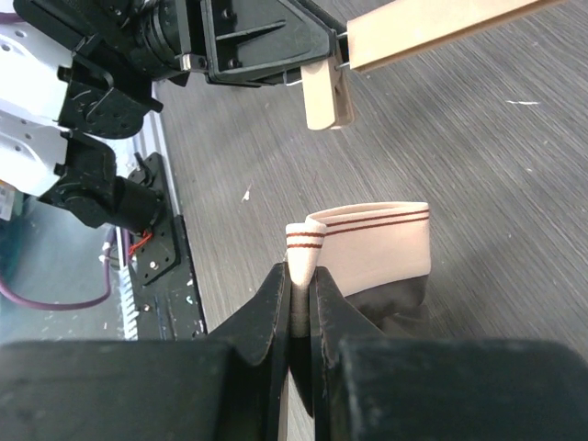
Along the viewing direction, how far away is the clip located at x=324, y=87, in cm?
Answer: 22.4 cm
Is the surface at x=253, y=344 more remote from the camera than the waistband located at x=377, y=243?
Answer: no
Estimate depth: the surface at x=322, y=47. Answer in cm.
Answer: 21.5 cm
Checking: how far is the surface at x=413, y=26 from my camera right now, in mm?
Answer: 193 mm
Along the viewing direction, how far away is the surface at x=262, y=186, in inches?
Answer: 18.1 in
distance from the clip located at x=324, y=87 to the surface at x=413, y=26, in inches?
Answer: 2.2 in
